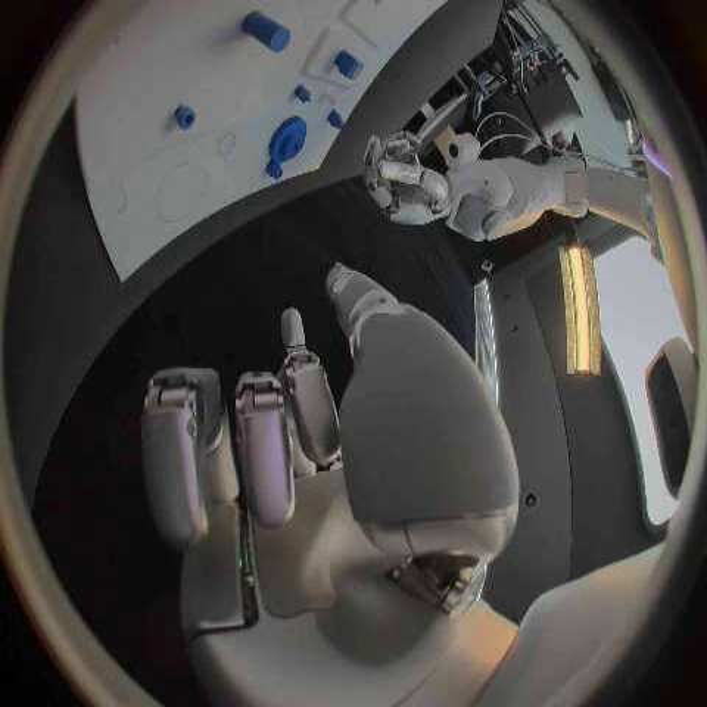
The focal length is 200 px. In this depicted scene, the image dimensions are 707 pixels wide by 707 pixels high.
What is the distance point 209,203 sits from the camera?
190 mm

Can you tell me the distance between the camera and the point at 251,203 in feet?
0.993

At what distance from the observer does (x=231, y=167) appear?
176 millimetres

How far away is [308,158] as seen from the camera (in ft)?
0.981

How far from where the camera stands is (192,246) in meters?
0.235

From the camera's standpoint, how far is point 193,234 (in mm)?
226

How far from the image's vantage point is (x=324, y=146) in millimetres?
303

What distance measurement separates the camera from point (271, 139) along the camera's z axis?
0.191 m

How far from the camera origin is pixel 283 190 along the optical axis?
36.3 cm
